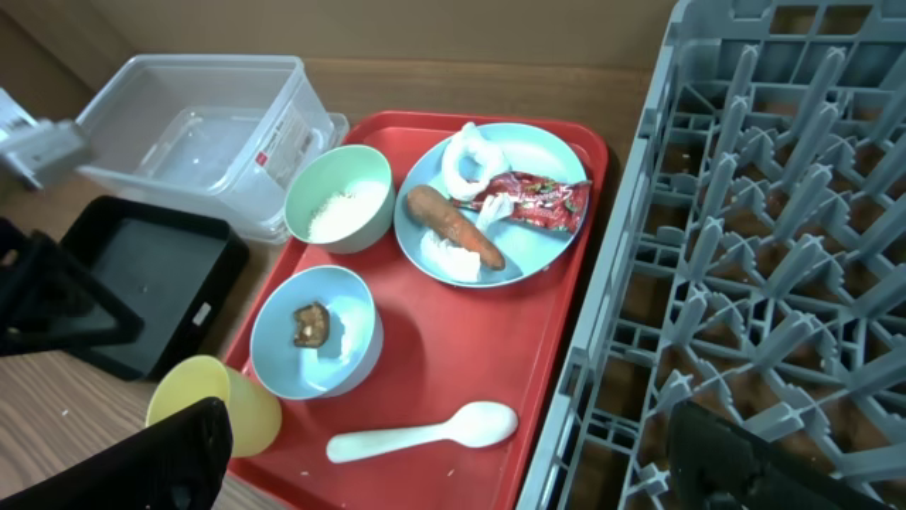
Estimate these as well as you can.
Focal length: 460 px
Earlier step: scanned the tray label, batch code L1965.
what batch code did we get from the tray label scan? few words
Batch code L1965

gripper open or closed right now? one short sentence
The gripper is open.

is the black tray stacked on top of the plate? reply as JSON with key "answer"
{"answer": "no"}

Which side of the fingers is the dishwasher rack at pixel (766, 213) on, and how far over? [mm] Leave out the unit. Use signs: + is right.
252

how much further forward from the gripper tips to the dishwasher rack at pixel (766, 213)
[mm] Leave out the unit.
275

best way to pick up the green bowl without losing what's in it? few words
Grip the rim, keep it level

